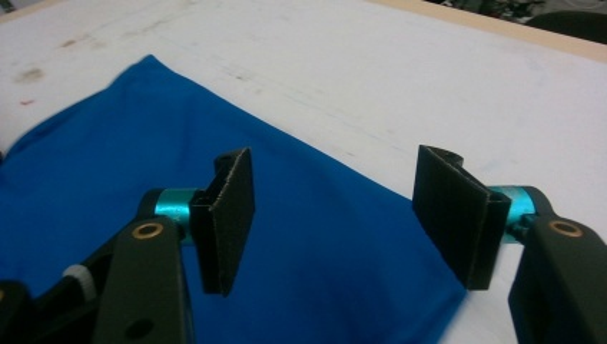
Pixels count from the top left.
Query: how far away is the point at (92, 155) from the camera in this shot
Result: about 0.244 meters
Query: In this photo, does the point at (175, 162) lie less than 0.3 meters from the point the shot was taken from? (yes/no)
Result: yes
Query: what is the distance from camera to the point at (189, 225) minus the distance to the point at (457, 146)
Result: about -0.151 meters
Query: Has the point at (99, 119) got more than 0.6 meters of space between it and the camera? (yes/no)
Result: no
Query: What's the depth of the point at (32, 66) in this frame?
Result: about 0.344 meters
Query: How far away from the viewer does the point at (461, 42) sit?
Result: about 0.317 meters
